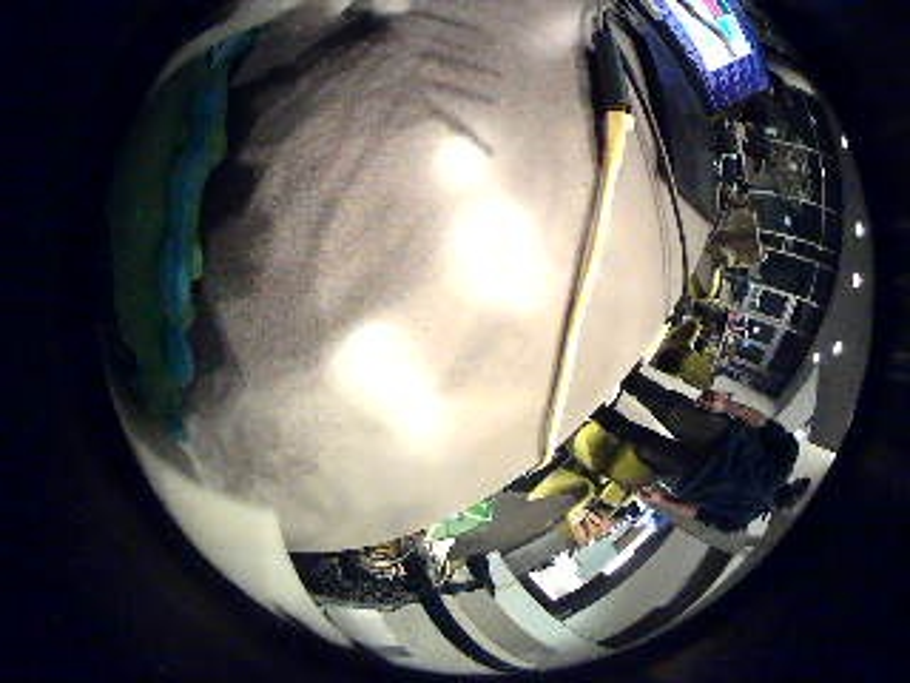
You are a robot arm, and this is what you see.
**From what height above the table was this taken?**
The camera is at 0.071 m.

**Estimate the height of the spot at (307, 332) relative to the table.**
It's 0.000 m up.

